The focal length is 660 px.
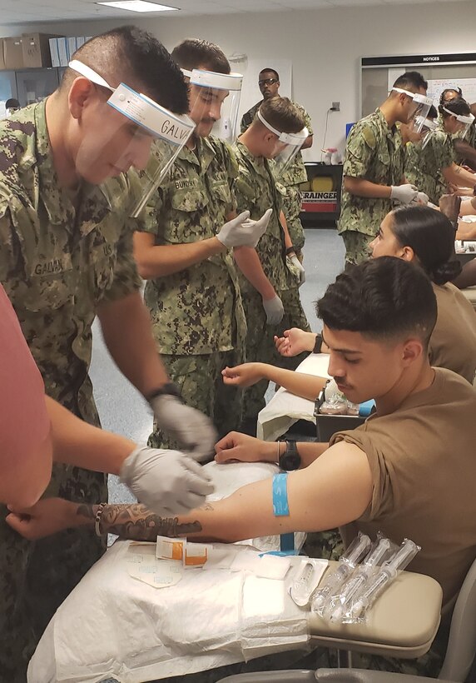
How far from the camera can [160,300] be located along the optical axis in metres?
2.24

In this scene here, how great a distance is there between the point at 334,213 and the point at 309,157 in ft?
3.46

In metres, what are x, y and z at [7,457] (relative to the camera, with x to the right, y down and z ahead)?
(-0.17, 0.09, 0.49)

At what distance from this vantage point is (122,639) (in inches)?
40.4

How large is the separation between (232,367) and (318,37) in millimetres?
7741

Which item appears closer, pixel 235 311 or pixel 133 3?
pixel 235 311

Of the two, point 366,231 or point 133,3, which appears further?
point 133,3

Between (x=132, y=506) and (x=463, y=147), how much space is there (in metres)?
4.48

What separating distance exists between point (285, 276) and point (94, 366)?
4.91ft

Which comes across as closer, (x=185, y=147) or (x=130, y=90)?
(x=130, y=90)

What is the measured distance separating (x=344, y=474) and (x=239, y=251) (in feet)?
5.56

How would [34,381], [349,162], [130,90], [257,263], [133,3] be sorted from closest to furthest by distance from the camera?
[34,381] < [130,90] < [257,263] < [349,162] < [133,3]

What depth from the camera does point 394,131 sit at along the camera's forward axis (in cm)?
374

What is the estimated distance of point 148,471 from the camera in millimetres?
1091

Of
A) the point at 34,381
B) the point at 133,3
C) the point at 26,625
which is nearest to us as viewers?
the point at 34,381

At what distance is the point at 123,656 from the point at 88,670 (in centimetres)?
5

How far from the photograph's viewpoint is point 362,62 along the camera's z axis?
8562 mm

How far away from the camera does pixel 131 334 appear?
59.3 inches

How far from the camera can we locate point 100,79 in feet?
3.49

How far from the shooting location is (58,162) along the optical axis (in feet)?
3.98

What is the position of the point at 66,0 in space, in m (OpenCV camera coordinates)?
(-1.91, -3.80, 7.35)

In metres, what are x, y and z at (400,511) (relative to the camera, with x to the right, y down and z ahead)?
(0.27, 0.29, 1.11)

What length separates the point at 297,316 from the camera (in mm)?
3121
